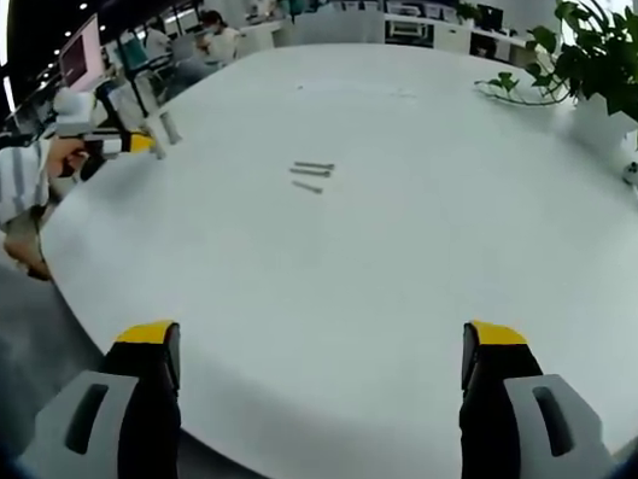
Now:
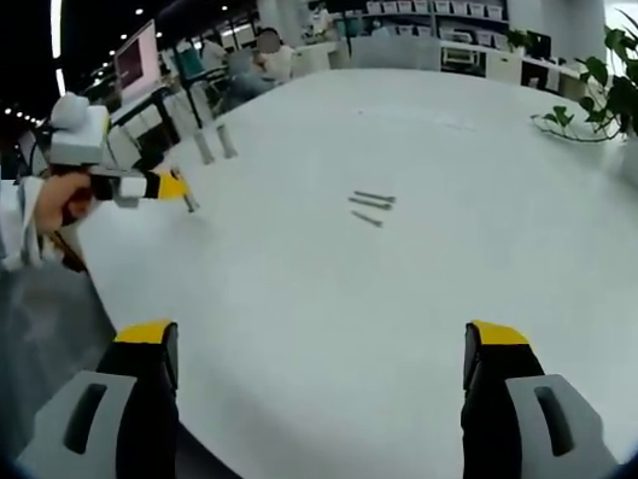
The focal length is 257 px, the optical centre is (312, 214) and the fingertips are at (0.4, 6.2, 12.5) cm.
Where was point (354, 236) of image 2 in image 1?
[295, 207]
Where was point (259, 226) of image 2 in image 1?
[206, 205]
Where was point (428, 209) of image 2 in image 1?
[369, 174]
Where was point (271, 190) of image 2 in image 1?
[216, 169]
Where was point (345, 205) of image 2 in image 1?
[286, 176]
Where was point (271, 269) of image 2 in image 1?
[220, 245]
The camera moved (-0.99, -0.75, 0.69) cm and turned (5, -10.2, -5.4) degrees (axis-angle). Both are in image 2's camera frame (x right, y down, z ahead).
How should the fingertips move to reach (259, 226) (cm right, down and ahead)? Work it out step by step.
Same point in image 1: (206, 205)
Lens distortion: small
Without the rotation = (206, 205) rotated by (-5, 10.2, 5.4) degrees = (257, 220)
Shift in y = 220 - 226 = -6 px, too small to triangulate
Depth by eye ≈ 30.3 cm
Right of the camera = (x - centre x) × depth / focal length = (259 - 312) × 30.3 / 257 = -6.2 cm
Down from the camera = (y - centre y) × depth / focal length = (226 - 214) × 30.3 / 257 = 1.4 cm
Offset = (right, down, depth) - fingertips = (-6.2, 1.4, 30.3) - (0.4, 6.2, 12.5) = (-6.6, -4.8, 17.8) cm
Between the fingers? no
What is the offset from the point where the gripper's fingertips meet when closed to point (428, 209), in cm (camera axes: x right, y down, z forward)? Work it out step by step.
Same point in image 1: (369, 174)
Lens distortion: small
Without the rotation = (369, 174) rotated by (-5, 10.2, 5.4) degrees = (421, 203)
Shift in x = 421 - 428 = -7 px, too small to triangulate
Depth by eye ≈ 26.8 cm
Right of the camera ≈ 13.0 cm
Down from the camera ≈ -0.5 cm
Offset = (right, down, depth) - fingertips = (13.0, -0.5, 26.8) - (0.4, 6.2, 12.5) = (12.6, -6.7, 14.3) cm
Between the fingers? no
